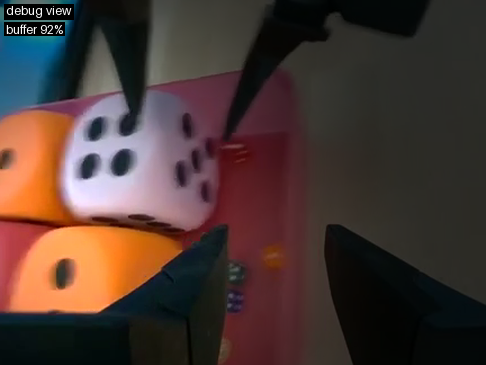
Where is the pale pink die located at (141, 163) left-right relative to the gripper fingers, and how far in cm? Left: 6.6 centimetres
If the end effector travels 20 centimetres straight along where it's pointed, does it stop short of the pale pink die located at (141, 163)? No
